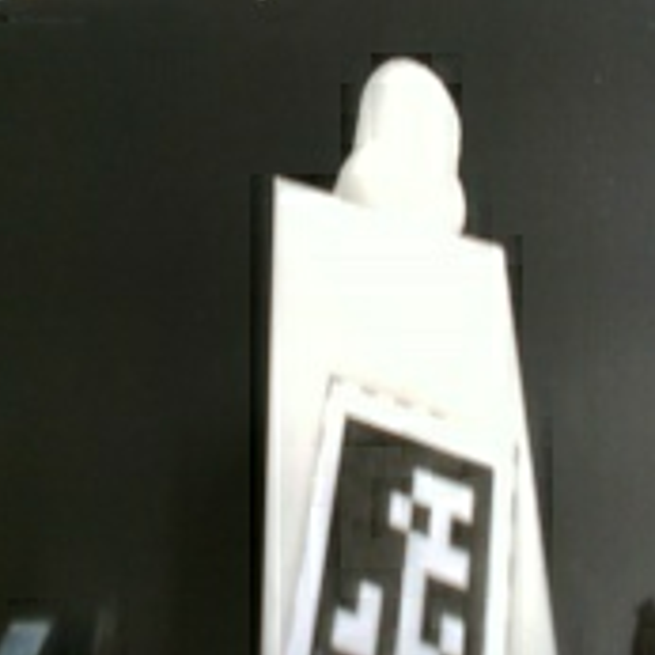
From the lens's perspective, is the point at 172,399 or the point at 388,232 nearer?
the point at 388,232

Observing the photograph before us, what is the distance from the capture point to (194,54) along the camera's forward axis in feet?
0.52

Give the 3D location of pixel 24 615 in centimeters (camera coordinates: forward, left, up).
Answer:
(11.1, 5.5, -2.9)

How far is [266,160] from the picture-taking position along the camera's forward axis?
0.14 metres

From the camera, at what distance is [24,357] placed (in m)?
0.13

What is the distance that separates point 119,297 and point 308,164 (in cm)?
4.6

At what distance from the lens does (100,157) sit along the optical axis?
14.7 cm

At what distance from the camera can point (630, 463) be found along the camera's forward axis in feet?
0.38

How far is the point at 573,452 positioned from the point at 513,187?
40 mm

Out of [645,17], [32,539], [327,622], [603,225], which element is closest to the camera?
[327,622]

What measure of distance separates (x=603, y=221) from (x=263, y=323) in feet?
0.26

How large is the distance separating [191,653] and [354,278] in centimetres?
5.0

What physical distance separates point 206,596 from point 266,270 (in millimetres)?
43

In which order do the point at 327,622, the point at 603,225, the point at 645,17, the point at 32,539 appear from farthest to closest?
1. the point at 645,17
2. the point at 603,225
3. the point at 32,539
4. the point at 327,622

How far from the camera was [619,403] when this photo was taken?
0.395 ft

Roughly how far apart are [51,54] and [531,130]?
0.12 meters

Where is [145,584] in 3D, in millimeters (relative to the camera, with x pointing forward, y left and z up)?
(112, 34, -27)

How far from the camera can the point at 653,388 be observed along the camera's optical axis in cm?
12.1

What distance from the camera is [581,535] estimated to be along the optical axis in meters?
0.11

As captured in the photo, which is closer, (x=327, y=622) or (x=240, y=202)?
(x=327, y=622)

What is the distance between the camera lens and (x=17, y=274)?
0.447 feet

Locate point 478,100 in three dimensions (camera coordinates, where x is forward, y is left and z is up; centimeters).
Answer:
(14.9, -3.8, 3.2)
